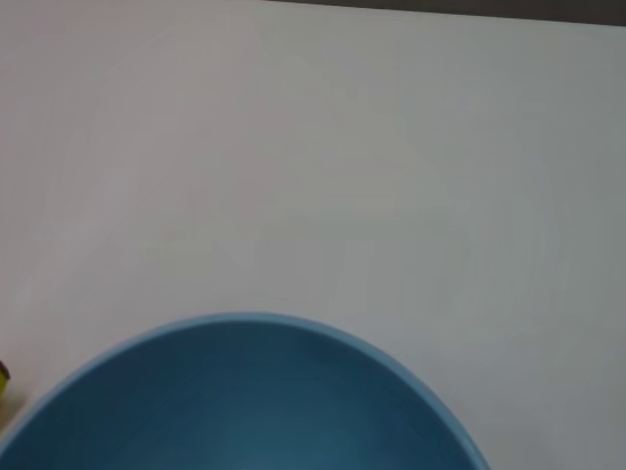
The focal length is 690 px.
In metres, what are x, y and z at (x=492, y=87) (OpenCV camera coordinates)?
(0.101, -0.083, 0.387)

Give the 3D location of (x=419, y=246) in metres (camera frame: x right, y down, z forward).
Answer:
(0.050, 0.006, 0.322)

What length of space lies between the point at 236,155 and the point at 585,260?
0.194 m

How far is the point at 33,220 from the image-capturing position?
386 mm

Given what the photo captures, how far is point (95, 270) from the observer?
13.86 inches

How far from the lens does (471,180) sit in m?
0.343

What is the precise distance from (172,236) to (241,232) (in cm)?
3.7

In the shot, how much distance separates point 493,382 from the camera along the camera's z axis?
0.271 m

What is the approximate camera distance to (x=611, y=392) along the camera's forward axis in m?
0.260

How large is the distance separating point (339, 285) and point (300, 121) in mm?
124

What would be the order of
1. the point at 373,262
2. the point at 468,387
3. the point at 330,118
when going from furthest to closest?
the point at 330,118, the point at 373,262, the point at 468,387

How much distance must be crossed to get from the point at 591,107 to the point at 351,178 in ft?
0.431

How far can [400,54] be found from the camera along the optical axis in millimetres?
423

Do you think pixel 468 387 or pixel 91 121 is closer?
pixel 468 387

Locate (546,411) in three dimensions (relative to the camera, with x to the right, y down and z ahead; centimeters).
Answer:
(8.8, 6.6, 26.0)

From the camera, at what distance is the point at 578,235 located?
1.015 feet

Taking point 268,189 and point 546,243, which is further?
point 268,189

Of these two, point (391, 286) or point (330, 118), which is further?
point (330, 118)

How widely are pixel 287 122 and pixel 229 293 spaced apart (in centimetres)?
12.3

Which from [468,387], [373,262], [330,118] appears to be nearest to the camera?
[468,387]

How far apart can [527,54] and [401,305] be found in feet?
0.617

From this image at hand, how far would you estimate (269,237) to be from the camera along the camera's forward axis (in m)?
0.344

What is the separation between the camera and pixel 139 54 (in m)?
0.481
